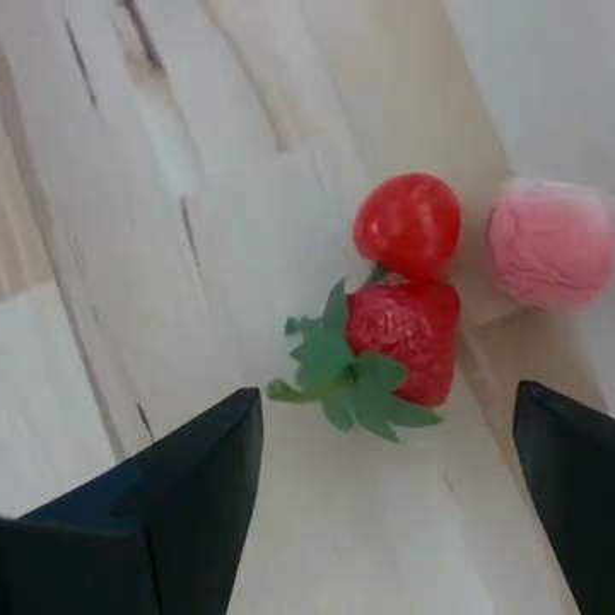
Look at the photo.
[request] Which side of the small round red fruit near (x=405, y=222) do I nudge, left or right, so it ends up farther from the middle of the image?
[reply] left
[request] In a top-to-bottom list of what's in the photo, would the leafy-topped strawberry near (x=400, y=342) be placed after the small round red fruit near (x=405, y=222)?
[reply] yes
